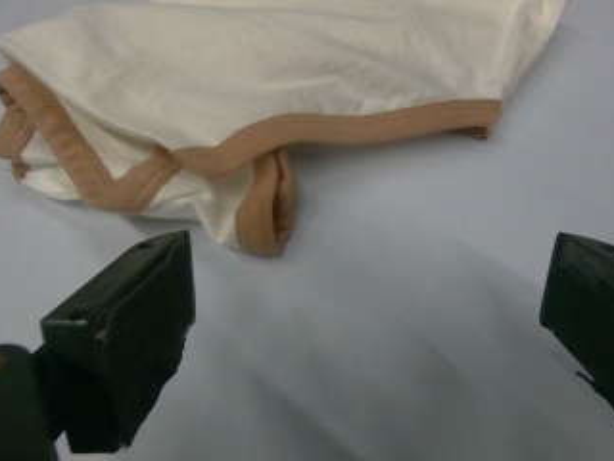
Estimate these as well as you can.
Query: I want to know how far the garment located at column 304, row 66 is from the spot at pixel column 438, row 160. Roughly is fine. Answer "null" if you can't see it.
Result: 0.06 meters
